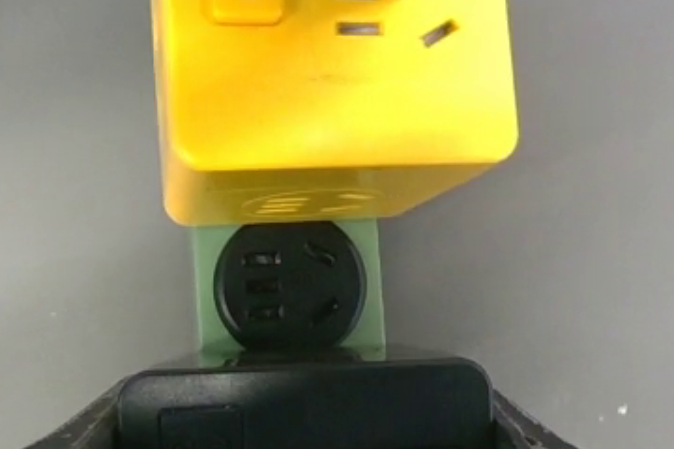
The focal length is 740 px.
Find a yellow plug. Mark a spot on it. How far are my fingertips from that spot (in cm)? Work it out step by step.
Where the fingertips would meet: pixel (314, 396), depth ≈ 14.9 cm
Yellow plug: pixel (326, 92), depth ≈ 11.5 cm
Ahead = object depth - fingertip depth = 11.5 - 14.9 = -3.4 cm
Right of the fingertips ≈ 0.3 cm
Down from the fingertips ≈ -5.2 cm
Distance = √(ahead² + right² + down²) = √((-3.4)² + 0.3² + (-5.2)²) = 6.2 cm
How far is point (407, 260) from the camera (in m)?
0.216
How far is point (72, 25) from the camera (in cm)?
20.7
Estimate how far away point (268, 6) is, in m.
0.114
